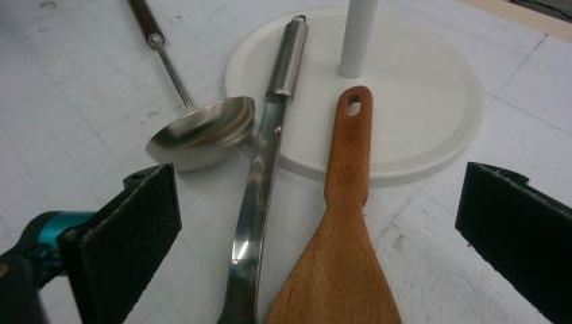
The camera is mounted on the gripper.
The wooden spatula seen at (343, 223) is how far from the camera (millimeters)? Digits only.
156
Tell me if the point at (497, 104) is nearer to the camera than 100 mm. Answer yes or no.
No
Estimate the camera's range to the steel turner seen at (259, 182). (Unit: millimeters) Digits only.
174
